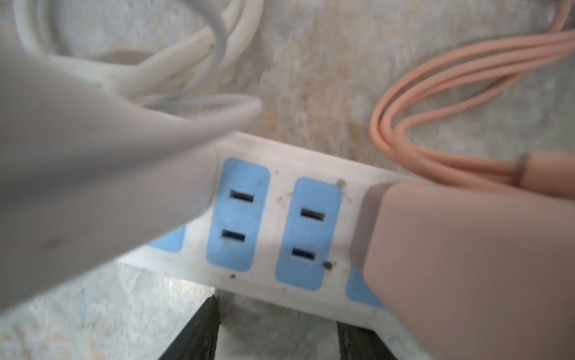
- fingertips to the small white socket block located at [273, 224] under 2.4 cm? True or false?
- false
